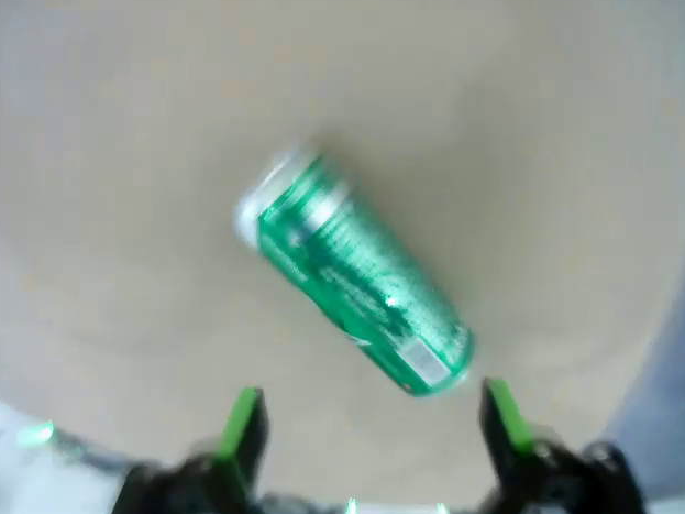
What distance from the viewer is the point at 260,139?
0.197m

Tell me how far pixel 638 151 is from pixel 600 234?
5.4cm

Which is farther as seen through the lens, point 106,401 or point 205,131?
point 106,401

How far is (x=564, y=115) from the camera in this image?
6.57 inches

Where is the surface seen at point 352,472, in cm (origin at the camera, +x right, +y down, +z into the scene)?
(1.0, 21.9, 36.3)

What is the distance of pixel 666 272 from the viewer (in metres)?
0.199

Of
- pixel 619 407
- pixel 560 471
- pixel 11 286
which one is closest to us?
pixel 560 471

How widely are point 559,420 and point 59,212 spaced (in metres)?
0.434

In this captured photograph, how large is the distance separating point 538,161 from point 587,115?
0.037 metres

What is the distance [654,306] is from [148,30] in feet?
1.170

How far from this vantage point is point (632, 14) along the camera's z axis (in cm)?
13.1

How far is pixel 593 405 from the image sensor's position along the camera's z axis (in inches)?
10.65

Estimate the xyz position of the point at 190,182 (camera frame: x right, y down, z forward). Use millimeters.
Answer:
(-88, -43, 215)

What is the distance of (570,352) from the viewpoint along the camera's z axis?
0.243 m

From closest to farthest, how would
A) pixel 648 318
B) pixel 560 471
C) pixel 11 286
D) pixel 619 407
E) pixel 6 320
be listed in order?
pixel 560 471
pixel 648 318
pixel 619 407
pixel 11 286
pixel 6 320

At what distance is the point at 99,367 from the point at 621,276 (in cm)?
45.5

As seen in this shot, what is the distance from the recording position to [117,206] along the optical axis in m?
0.232

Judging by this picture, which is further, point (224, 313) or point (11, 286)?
point (11, 286)

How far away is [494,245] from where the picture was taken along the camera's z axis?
0.691 ft

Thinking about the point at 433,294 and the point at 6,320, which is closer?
the point at 433,294

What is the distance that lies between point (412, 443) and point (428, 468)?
5.1 cm

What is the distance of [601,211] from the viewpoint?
18.9cm

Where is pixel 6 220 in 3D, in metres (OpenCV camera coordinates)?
(-0.294, -0.034, 0.256)
